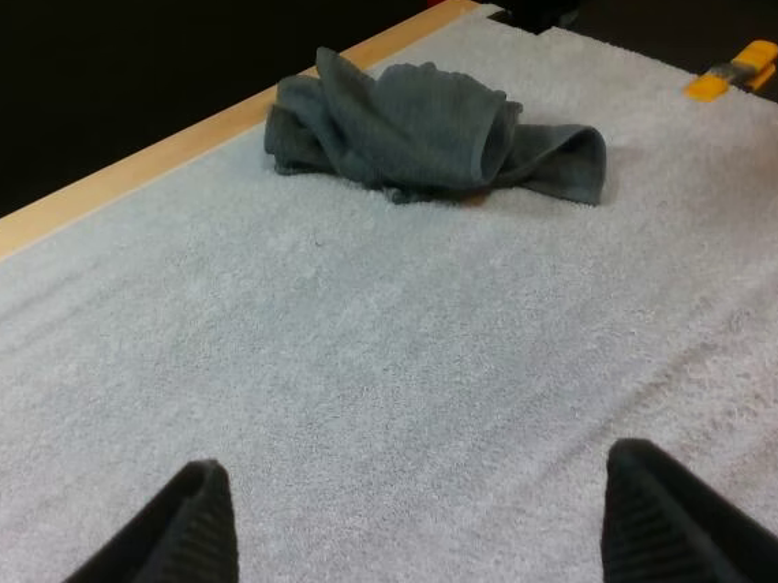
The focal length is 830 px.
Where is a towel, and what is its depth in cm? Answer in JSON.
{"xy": [418, 133], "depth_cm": 66.3}
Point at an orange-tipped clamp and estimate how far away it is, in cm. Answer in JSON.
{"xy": [751, 70], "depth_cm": 71.5}
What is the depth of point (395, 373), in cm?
50.9
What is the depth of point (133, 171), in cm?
68.2
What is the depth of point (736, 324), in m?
0.509
